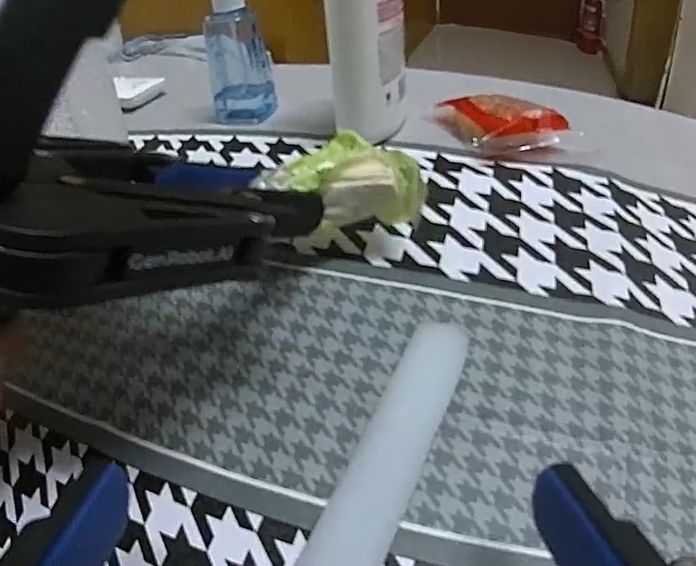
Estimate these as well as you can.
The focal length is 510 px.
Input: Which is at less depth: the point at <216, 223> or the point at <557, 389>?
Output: point at <216, 223>
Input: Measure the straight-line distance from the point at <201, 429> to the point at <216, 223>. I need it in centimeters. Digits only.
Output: 8.1
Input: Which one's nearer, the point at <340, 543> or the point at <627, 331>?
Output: point at <340, 543>
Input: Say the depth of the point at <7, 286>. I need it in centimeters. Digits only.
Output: 9.2
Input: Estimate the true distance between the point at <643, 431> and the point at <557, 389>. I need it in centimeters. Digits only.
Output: 3.7
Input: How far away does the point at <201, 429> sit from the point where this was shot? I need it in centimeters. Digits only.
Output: 17.1
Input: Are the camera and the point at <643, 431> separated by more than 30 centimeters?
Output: No.
